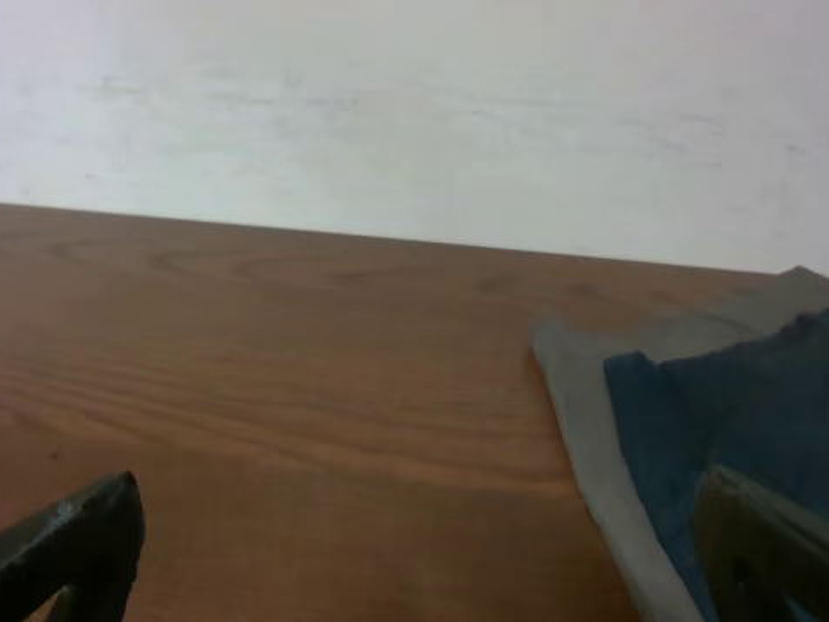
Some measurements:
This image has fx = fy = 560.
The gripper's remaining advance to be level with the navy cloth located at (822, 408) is eight inches.
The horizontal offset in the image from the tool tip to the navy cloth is nine inches to the right.
